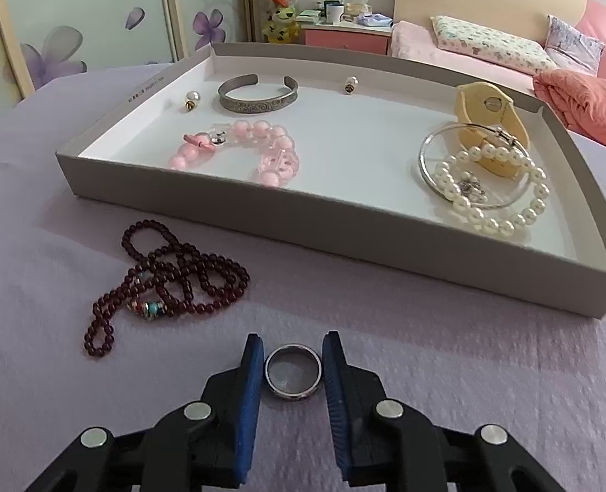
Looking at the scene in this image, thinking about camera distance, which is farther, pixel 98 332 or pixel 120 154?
pixel 120 154

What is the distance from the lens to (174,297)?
142mm

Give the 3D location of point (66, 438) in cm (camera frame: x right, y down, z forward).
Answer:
(-9.4, 7.6, 9.7)

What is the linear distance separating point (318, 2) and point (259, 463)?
222.4 cm

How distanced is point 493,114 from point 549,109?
2.58 inches

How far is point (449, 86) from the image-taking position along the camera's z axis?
0.856 ft

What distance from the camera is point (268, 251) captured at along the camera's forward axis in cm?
16.0

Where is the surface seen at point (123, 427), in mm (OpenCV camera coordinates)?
(-67, 68, 104)

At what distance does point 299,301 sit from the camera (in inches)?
5.64

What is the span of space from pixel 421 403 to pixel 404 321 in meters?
0.04

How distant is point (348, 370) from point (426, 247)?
6.4 centimetres

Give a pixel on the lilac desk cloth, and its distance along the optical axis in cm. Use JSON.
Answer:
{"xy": [555, 418], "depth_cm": 10.2}

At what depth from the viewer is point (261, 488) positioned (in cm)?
9.3

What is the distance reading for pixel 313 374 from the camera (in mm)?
121

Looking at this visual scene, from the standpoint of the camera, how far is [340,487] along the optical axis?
0.09 m

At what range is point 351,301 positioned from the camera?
143mm

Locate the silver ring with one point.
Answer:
(292, 371)

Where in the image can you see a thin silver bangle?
[425,159]

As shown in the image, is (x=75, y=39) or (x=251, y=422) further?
(x=75, y=39)

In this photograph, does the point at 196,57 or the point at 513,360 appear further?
the point at 196,57
